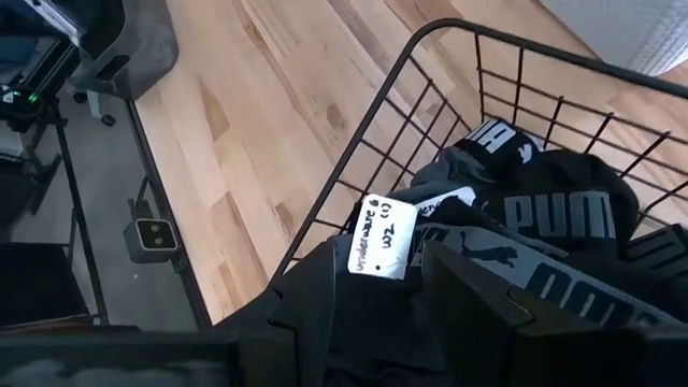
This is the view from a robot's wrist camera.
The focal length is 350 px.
Input: Would you say the spot at pixel (361, 330) is behind the spot at pixel (25, 144), depth-wise, from the camera's view? Reply YES or NO.
Output: NO
Input: How far is the spot at pixel (333, 209) from where the picture was taken? Reply in plain English.
Output: Somewhere near 34.5cm.
Input: In three-dimensional space, how far apart are the spot at pixel (361, 330) and the spot at pixel (42, 323)? Reply in plain English.
Output: They're about 219.6cm apart.
Input: Give the depth of the spot at pixel (9, 275) relative to the camera. Reply in plain English.
Output: That's 176.3cm.
Input: between the spot at pixel (328, 184) and the spot at pixel (42, 323) which is further from camera
Reply in plain English.
Output: That's the spot at pixel (42, 323).
